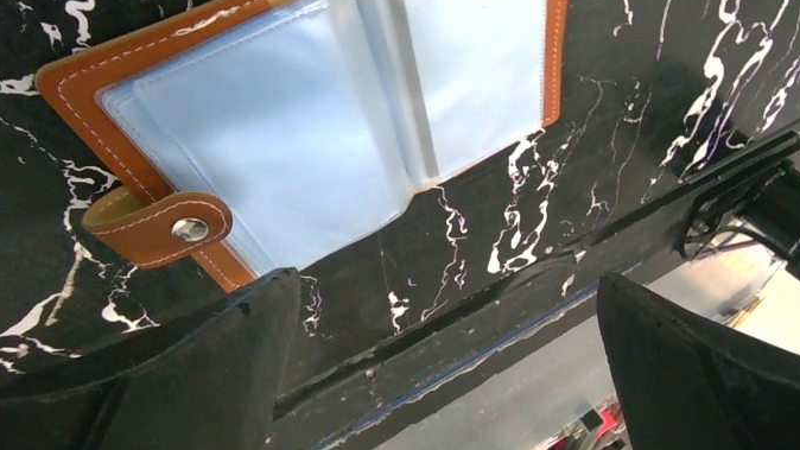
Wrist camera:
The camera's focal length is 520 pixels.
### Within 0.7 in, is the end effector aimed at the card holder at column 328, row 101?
No.

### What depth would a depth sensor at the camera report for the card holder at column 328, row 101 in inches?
6.2

